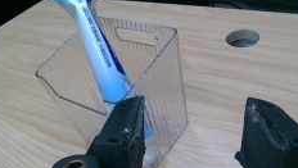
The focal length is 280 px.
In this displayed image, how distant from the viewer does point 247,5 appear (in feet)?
5.878

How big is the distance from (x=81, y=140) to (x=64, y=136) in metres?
0.026

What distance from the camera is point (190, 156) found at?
279 mm

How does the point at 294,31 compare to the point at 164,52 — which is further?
the point at 294,31

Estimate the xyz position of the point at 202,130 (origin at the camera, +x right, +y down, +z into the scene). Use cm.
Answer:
(5.9, 5.1, 30.1)

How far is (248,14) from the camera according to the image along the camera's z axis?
1.535ft

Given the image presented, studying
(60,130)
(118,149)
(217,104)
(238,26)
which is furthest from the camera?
(238,26)

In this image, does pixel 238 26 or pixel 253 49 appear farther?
pixel 238 26

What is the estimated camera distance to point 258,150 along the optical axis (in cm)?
8.6

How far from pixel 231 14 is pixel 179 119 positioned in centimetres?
26.9

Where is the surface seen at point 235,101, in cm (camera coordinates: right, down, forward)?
(10.2, 2.1, 32.1)

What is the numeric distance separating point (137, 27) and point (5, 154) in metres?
0.229

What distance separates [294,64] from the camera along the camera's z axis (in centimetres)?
34.5

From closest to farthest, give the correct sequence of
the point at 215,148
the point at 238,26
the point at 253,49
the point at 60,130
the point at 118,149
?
1. the point at 118,149
2. the point at 215,148
3. the point at 60,130
4. the point at 253,49
5. the point at 238,26

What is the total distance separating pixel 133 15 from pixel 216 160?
376 millimetres

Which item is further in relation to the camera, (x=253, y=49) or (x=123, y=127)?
(x=253, y=49)

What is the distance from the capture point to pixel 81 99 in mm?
314

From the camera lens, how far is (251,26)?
17.26 inches

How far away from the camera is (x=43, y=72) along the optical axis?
272 millimetres

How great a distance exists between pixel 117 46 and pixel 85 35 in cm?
5.6

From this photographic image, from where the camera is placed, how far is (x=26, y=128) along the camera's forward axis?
14.85 inches

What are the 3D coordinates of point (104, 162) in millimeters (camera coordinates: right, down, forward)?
(-12, 21, 74)

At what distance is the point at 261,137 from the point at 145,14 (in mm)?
494
